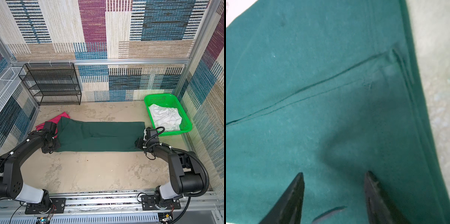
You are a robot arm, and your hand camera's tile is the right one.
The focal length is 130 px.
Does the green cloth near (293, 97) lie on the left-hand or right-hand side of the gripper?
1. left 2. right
1.
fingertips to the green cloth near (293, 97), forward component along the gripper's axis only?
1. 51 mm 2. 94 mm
1.
